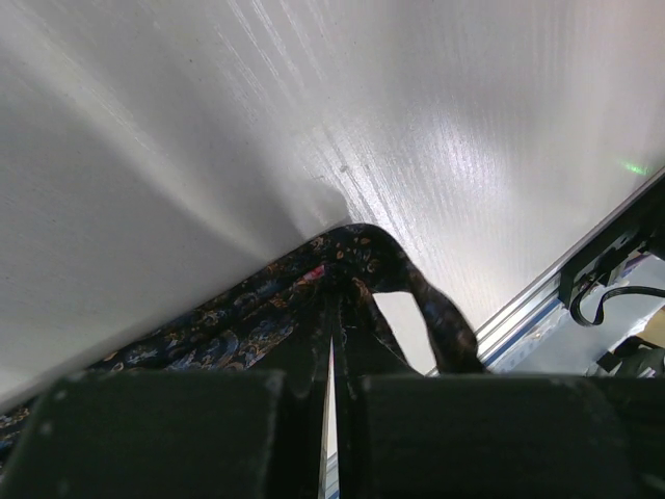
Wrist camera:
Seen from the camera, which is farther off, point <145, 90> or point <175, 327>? Point <175, 327>.
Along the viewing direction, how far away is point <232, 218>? 109 mm.
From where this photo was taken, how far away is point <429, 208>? 157 mm.
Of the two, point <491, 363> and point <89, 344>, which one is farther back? Point <491, 363>.
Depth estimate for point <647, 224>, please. 299 mm.
